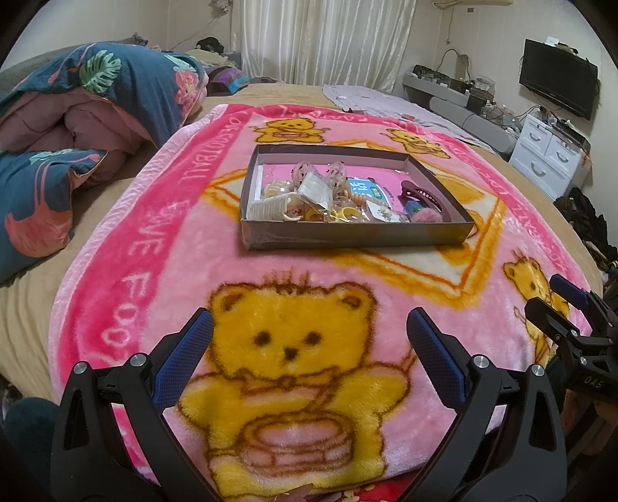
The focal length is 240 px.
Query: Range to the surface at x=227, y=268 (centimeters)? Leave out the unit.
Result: 22.9
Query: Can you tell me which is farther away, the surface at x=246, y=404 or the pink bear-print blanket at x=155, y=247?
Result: pink bear-print blanket at x=155, y=247
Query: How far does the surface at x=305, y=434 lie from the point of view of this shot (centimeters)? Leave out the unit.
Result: 13.3
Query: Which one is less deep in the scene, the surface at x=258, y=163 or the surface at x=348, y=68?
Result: surface at x=258, y=163
